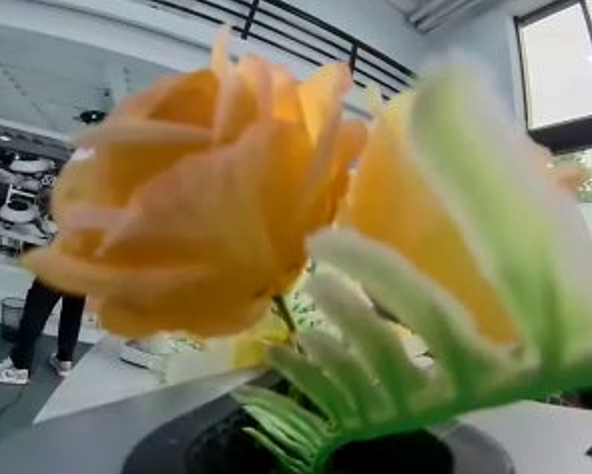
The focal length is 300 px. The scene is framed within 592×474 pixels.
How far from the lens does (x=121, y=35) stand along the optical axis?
7.305 feet

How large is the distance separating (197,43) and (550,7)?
444.8 centimetres

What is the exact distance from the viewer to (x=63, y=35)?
200.9 cm

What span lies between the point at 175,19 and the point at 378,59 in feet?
8.788

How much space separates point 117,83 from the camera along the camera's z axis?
3.036m

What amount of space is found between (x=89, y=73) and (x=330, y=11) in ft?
10.280

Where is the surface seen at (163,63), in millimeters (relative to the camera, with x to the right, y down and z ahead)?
(-1230, -1582, 2417)

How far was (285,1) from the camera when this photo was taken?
3153 millimetres

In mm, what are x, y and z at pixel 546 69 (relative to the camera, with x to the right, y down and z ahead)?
(3081, -2022, 2740)

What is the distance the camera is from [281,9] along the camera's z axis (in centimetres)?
307.1

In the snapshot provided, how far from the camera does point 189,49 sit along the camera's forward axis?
8.116 feet

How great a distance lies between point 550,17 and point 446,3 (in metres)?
1.593

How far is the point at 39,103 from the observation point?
3408mm

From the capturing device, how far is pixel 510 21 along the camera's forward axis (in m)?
3.030

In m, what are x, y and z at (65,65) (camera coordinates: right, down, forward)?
(-2.600, -1.875, 2.622)

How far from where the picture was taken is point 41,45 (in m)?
2.153
